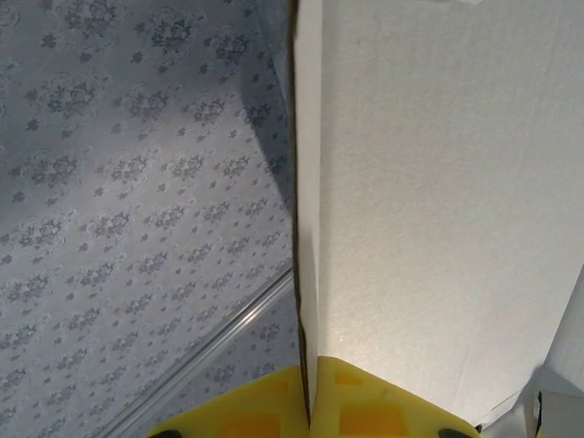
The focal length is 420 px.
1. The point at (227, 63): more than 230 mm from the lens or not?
yes
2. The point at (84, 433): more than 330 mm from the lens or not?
yes
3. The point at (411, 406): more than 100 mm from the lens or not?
no
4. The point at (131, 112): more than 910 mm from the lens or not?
no
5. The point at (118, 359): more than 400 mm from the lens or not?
yes
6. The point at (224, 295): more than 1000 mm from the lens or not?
no
